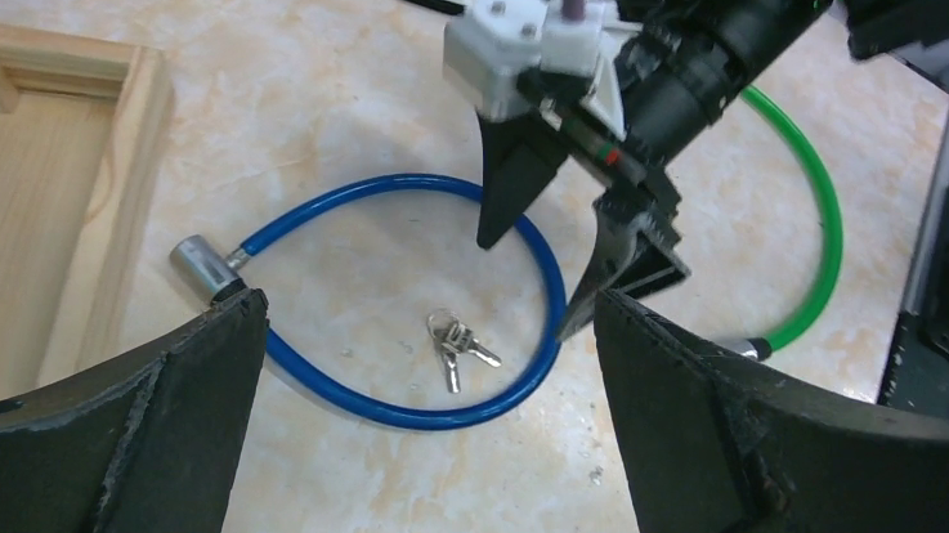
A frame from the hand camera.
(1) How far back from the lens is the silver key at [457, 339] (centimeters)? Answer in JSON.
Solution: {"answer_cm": 36.7}
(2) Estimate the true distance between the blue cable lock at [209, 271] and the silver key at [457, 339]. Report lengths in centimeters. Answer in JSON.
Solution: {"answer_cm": 16.1}
